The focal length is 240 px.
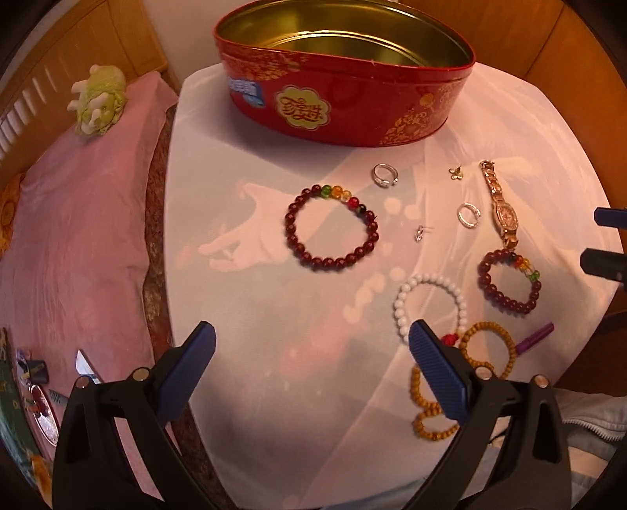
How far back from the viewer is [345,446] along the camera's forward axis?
122 mm

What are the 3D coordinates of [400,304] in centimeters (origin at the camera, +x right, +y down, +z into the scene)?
(5.8, 3.0, 14.5)

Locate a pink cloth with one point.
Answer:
[78, 235]

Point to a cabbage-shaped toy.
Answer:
(100, 98)

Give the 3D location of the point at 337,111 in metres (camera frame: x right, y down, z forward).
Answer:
(0.020, -0.102, 0.146)

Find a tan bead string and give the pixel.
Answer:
(486, 348)

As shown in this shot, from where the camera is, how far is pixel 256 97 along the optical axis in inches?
6.24

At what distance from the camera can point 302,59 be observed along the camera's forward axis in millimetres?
108

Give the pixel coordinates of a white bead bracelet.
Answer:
(431, 302)

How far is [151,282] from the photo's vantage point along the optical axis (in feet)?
1.631

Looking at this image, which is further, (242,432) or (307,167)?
(307,167)

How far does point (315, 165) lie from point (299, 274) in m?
0.086

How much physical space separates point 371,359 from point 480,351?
0.288 ft

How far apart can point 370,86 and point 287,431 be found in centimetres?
22.7

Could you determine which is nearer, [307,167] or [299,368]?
[299,368]

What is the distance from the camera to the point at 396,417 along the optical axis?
0.414 feet

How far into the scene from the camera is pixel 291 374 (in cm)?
13.7

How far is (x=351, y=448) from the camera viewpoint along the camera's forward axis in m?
0.121

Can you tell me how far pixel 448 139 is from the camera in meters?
0.187

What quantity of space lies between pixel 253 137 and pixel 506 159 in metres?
0.268

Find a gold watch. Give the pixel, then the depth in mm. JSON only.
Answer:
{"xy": [501, 204], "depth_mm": 162}

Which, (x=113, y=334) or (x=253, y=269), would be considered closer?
(x=253, y=269)
